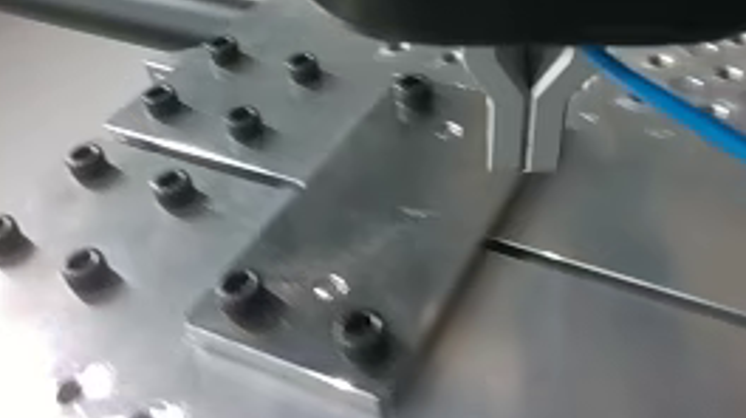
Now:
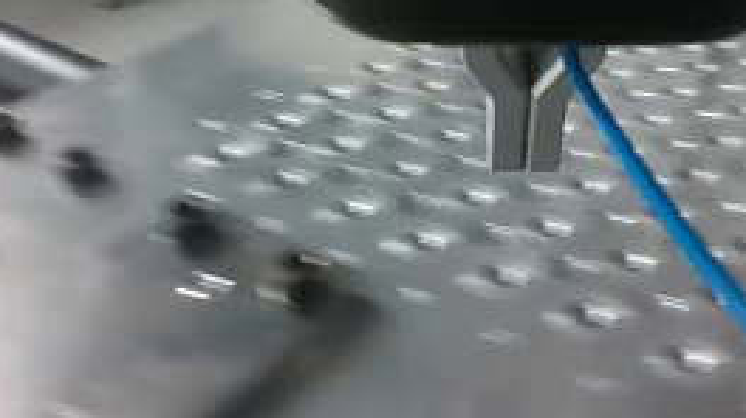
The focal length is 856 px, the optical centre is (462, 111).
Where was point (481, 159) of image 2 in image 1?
hidden
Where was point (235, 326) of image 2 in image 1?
[469, 151]
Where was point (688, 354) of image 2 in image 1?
out of view
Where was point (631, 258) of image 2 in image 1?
[716, 72]
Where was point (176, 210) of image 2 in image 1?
[393, 85]
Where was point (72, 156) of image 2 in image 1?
[286, 63]
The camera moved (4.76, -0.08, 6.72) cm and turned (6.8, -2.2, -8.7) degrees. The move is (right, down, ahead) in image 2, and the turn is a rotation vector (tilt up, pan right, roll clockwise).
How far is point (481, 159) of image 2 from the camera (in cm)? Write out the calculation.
Match in image 1: hidden, so can't triangulate
Depth ~ 21.5 cm
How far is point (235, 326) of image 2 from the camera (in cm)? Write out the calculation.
Match in image 1: (469, 151)
Lens distortion: small
Corrected for the turn = (469, 151) rotated by (-6.8, 2.2, 8.7) degrees = (488, 257)
Shift in x = 488 - 235 = 253 px
Pixels from centre = 488 - 462 = 26 px
Depth = (focal length * move right - pixels from centre * move ahead) / shift = (856 * 4.76 - 26 * 6.72) / 253 = (4074.56 - 174.72) / 253 = 3899.84 / 253 = 15.4 cm
